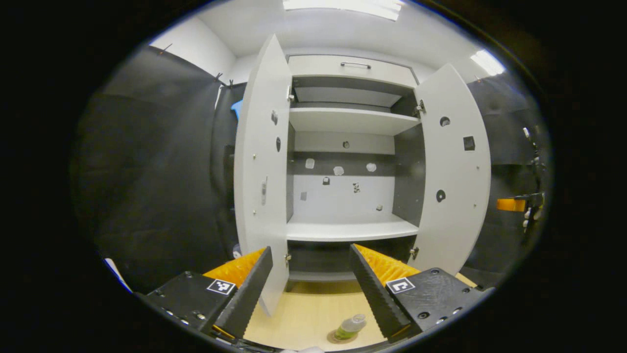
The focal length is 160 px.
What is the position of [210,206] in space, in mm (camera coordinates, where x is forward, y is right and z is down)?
(867, -679, 207)

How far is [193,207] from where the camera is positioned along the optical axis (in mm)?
725

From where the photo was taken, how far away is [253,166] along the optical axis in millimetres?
215

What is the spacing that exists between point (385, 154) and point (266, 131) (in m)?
0.602

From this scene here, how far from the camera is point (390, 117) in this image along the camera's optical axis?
440 millimetres

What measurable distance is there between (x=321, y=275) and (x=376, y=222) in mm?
315

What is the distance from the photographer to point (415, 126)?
1.547 feet

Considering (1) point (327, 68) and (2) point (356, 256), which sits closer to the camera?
(2) point (356, 256)

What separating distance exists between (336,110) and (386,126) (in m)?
0.241

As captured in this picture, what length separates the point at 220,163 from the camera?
909mm

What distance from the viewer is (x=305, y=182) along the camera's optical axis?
69.2cm

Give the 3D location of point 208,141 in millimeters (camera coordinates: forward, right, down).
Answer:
(834, -686, -277)

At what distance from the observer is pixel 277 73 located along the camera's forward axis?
0.886 ft

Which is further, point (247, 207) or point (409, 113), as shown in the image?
point (409, 113)

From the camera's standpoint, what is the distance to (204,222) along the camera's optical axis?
791 mm

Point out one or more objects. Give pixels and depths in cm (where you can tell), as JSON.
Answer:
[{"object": "open white cabinet", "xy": [343, 227], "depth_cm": 52.6}, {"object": "small clear bottle", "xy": [350, 326]}]

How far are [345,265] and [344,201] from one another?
0.324 meters

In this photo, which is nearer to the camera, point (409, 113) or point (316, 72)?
point (316, 72)
